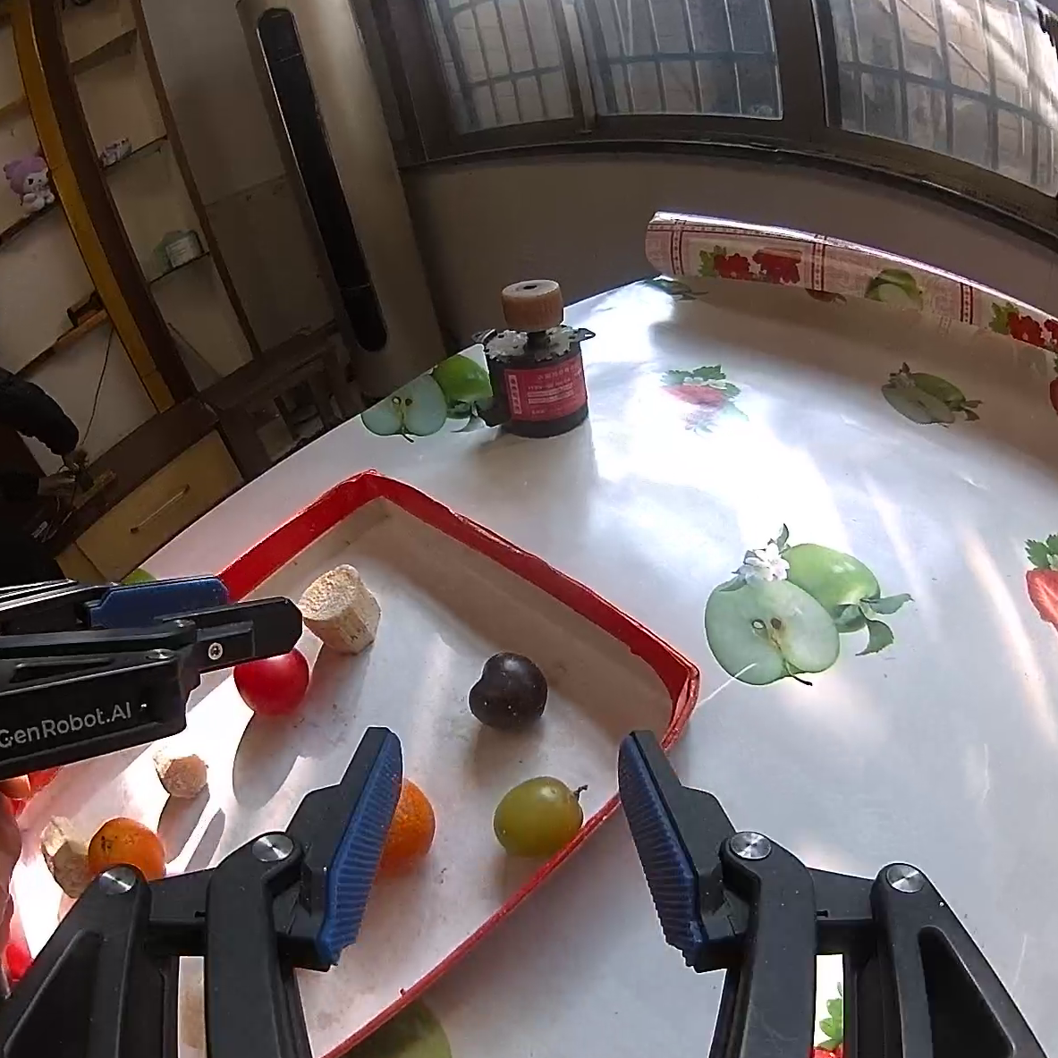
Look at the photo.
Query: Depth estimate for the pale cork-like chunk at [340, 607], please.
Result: That's 21.9 centimeters.
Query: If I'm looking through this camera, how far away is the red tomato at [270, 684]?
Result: It's about 20.9 centimeters away.
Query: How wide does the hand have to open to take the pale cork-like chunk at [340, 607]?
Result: 3.0 centimeters
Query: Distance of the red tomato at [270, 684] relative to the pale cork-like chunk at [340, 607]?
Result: Roughly 4.3 centimeters in a straight line.
